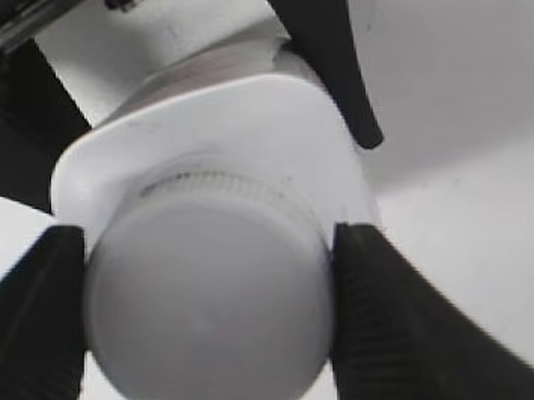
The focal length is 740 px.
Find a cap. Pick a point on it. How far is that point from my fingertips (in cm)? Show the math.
Where the fingertips would meet: at (211, 282), depth ≈ 12.1 cm
Cap: at (208, 322), depth ≈ 9.8 cm
Forward = object depth - fingertip depth = 9.8 - 12.1 = -2.3 cm
Right of the fingertips ≈ 0.0 cm
Down from the fingertips ≈ 0.0 cm
Distance = sqrt(forward^2 + right^2 + down^2) = sqrt((-2.3)^2 + 0.0^2 + 0.0^2) = 2.3 cm
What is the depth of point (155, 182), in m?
0.11
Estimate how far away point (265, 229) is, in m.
0.10
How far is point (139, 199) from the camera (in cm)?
10.3
